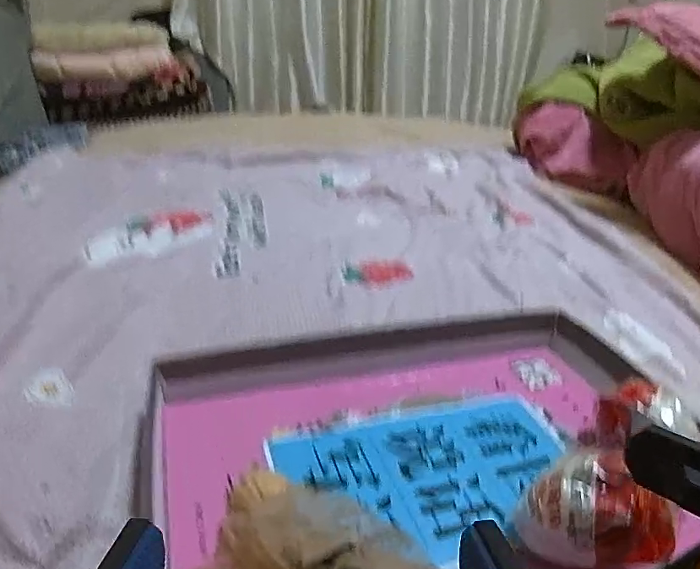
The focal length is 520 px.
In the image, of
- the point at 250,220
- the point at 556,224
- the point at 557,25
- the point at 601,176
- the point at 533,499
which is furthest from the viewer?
the point at 557,25

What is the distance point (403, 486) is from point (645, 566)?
0.418 ft

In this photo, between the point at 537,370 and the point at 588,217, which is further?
the point at 588,217

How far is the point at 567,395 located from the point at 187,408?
0.250 m

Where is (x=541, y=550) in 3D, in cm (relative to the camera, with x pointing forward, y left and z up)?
(19.5, -8.6, -11.1)

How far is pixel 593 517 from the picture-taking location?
178mm

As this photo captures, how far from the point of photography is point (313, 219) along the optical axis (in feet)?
2.059

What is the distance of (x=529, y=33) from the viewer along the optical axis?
276.4 cm

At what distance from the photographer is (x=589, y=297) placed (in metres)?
0.490

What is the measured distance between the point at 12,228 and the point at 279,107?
2.319 m

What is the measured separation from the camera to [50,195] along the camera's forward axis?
710 millimetres

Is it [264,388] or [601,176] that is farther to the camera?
[601,176]

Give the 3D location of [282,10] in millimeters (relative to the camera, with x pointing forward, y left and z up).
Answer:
(2479, 323, 1472)

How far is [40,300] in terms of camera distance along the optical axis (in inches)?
16.29

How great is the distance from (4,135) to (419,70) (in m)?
2.177

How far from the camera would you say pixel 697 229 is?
620mm

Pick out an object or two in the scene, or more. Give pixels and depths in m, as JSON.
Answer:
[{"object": "beige drawstring pouch", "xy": [275, 539], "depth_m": 0.162}, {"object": "shallow grey tray", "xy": [368, 340], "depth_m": 0.350}]

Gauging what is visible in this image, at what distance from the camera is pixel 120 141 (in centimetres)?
129.9
